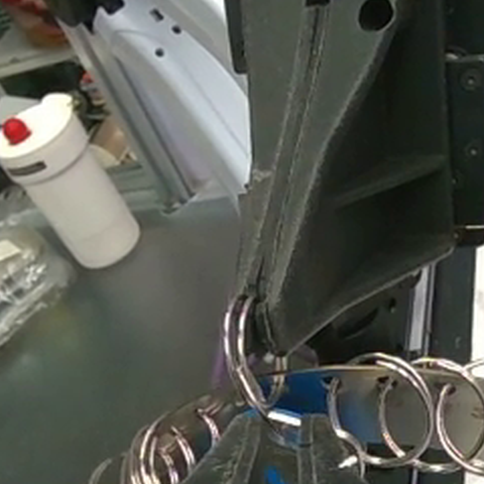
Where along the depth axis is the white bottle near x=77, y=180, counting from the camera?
77.5 centimeters
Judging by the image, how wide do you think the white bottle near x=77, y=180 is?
7.5 centimeters
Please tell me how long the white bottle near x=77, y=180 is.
17.6 centimeters
